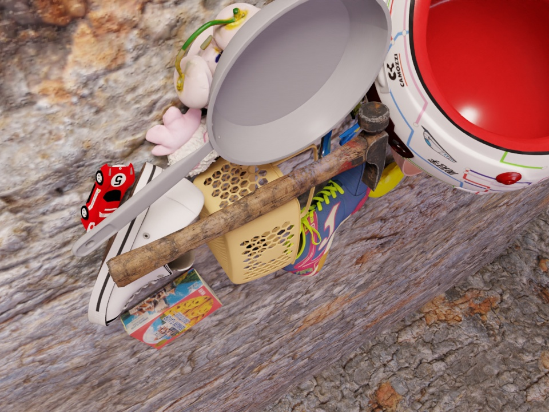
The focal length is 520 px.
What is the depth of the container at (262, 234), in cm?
71.0
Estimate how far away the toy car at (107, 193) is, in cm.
58.3
